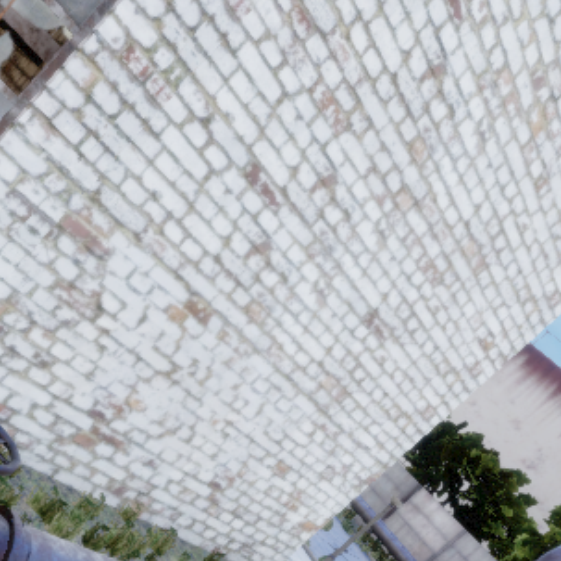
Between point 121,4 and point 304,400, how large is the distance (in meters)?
6.99

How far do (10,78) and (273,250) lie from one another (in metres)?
6.10

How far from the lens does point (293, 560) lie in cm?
1589

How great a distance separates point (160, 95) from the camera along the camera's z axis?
6.94 metres

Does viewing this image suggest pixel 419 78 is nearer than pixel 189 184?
No

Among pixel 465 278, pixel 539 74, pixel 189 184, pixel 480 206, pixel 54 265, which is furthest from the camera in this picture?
pixel 465 278

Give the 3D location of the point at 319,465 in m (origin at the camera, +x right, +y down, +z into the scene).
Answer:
(0.72, 3.73, 11.85)

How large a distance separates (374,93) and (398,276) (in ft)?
10.3

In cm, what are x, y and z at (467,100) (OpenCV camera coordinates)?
(252, -247, 945)

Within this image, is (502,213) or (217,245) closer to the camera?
(217,245)

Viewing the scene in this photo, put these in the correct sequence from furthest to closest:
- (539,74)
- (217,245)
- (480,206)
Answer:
1. (480,206)
2. (539,74)
3. (217,245)

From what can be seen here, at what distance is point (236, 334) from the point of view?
30.0ft

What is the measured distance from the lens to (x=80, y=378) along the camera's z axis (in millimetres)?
7994

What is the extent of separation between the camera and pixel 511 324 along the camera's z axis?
12.8 metres

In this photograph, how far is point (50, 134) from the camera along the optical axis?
21.1 ft

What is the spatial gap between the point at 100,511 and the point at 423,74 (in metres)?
7.99

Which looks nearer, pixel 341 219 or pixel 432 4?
pixel 432 4

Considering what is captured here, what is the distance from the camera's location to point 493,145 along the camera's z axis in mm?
10146

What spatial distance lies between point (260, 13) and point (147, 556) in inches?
307

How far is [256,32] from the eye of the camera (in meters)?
7.26

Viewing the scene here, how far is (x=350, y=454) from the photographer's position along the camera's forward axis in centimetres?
1220

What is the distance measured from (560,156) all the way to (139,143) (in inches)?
288

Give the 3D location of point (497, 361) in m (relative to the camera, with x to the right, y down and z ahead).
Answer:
(4.30, 1.77, 13.18)
